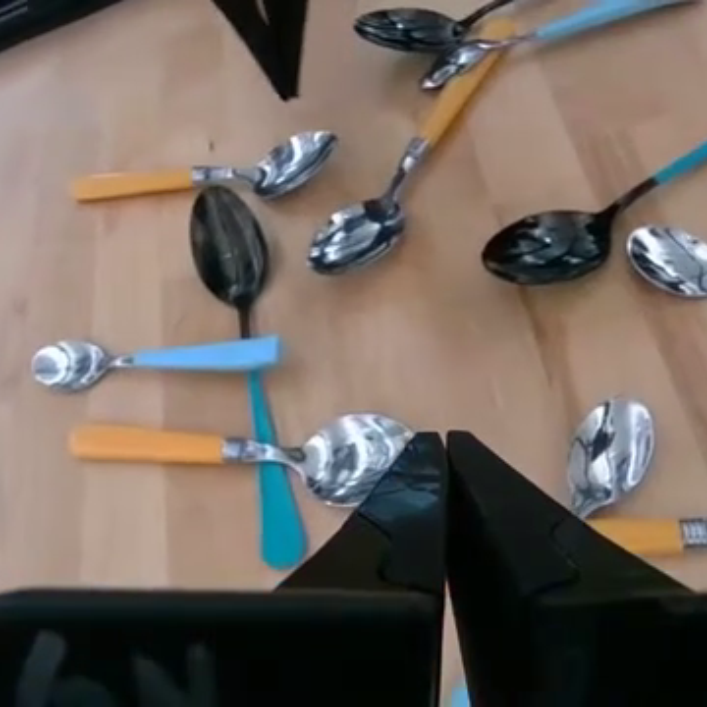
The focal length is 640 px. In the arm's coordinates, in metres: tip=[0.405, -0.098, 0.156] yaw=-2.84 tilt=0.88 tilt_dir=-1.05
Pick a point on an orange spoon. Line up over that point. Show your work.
Orange spoon: at (356, 456)
Going straight down, the gripper lands at: (511, 599)
Gap right in the picture ≈ -0.056 m
Gap up in the picture ≈ 0.055 m
Picture right, in the arm's axes = (cos(yaw), sin(yaw)) = (cos(-2.84), sin(-2.84)) = (-0.955, -0.297)
Picture up, in the arm's axes = (-sin(yaw), cos(yaw)) = (0.297, -0.955)
Move = gap right × picture right + gap up × picture up = -0.056 × (-0.955, -0.297) + 0.055 × (0.297, -0.955) = (0.070, -0.036) m
Target = tip + move = (0.405, -0.098) + (0.070, -0.036) = (0.475, -0.134) m
Distance to move = √(0.070² + (-0.036)²) = 0.079 m
Already lined up (within 0.02 m)? 0.079 ≥ 0.02, so no
